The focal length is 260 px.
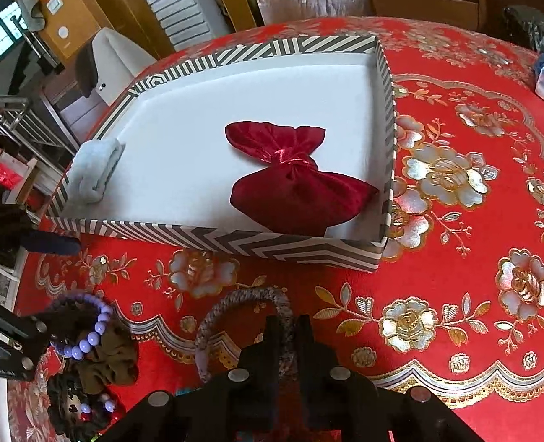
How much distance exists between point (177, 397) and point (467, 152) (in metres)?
0.219

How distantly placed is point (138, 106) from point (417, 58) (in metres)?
0.370

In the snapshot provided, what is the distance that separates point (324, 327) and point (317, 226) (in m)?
0.050

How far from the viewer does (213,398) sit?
6.1 centimetres

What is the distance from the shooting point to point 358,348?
10.8cm

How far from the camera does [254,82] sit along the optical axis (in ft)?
0.815

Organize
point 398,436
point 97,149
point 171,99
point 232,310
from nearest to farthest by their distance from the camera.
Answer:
point 398,436 → point 232,310 → point 97,149 → point 171,99

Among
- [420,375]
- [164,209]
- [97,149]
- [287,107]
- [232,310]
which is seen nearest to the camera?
[420,375]

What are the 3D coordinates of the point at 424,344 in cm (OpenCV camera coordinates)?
(7.4, 5.7, 9.9)

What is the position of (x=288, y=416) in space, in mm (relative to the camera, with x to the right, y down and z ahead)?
(7, 93, 98)

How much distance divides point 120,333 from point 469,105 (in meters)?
0.336

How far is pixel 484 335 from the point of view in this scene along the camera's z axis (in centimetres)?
8.9

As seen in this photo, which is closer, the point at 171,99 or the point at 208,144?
the point at 208,144

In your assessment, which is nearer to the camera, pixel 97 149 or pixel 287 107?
pixel 287 107

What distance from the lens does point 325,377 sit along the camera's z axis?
0.071 metres

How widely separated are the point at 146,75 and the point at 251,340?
54.2cm

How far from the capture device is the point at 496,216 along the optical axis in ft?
0.384

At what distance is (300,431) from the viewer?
0.092 m

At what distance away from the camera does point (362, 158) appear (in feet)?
0.526

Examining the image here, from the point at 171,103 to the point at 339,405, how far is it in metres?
0.336

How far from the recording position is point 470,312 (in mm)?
98

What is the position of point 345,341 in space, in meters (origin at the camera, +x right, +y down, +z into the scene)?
(0.036, 0.058, 0.112)

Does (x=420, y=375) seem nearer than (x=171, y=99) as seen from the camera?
Yes
